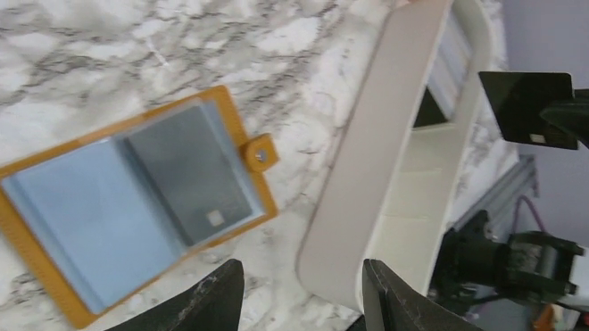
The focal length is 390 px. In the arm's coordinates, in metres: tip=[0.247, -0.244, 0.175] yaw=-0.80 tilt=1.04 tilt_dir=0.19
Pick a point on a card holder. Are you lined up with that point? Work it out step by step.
Card holder: pixel (147, 191)
Spot straight below the gripper: (156, 234)
Gap right in the picture ≈ -0.005 m
Gap up in the picture ≈ 0.030 m
Picture right, in the arm's axes = (cos(yaw), sin(yaw)) = (cos(-0.80), sin(-0.80)) = (0.697, -0.717)
Picture up, in the arm's axes = (-sin(yaw), cos(yaw)) = (0.717, 0.697)
Move = gap right · picture right + gap up · picture up = -0.005 · (0.697, -0.717) + 0.030 · (0.717, 0.697) = (0.018, 0.024) m
Goal = tip + move = (0.247, -0.244) + (0.018, 0.024) = (0.265, -0.220) m
Length of the move = √(0.018² + 0.024²) = 0.030 m
Lined up (within 0.02 m)? 0.030 ≥ 0.02, so no
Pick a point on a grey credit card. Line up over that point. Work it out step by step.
Grey credit card: pixel (189, 162)
Spot straight below the gripper: (156, 234)
Gap right in the picture ≈ 0.018 m
Gap up in the picture ≈ 0.049 m
Picture right, in the arm's axes = (cos(yaw), sin(yaw)) = (cos(-0.80), sin(-0.80)) = (0.697, -0.717)
Picture up, in the arm's axes = (-sin(yaw), cos(yaw)) = (0.717, 0.697)
Move = gap right · picture right + gap up · picture up = 0.018 · (0.697, -0.717) + 0.049 · (0.717, 0.697) = (0.048, 0.021) m
Goal = tip + move = (0.247, -0.244) + (0.048, 0.021) = (0.295, -0.223) m
Length of the move = √(0.048² + 0.021²) = 0.052 m
Lined up to begin with (within 0.02 m)? 0.052 ≥ 0.02, so no
